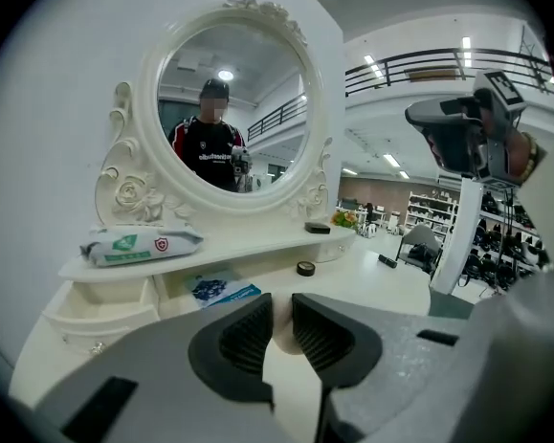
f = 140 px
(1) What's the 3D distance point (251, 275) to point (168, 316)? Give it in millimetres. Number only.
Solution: 194
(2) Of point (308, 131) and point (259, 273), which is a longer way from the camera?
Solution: point (308, 131)
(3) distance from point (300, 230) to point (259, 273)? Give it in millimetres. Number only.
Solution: 180
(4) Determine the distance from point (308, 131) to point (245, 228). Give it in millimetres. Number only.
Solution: 387
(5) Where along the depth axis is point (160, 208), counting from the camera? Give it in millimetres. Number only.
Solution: 252
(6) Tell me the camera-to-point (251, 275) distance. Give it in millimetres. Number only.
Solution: 332
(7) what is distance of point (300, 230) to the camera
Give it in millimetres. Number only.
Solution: 437
